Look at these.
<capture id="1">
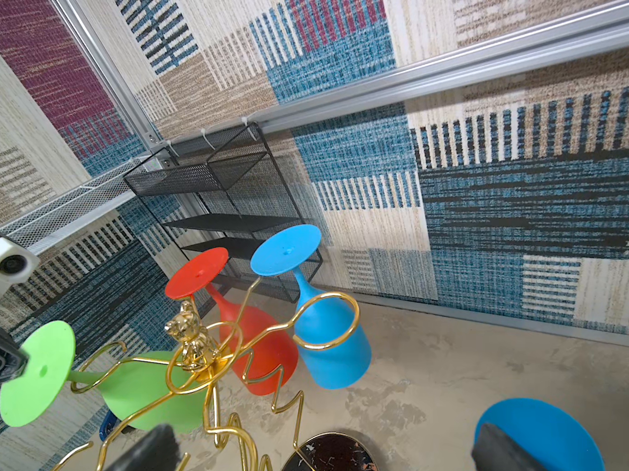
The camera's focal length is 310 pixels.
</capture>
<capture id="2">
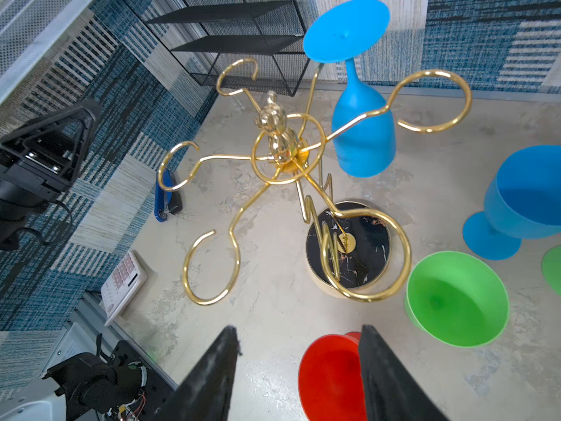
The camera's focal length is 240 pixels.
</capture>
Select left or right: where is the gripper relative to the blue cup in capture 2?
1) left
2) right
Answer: 1
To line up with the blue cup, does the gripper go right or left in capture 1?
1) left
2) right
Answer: 2
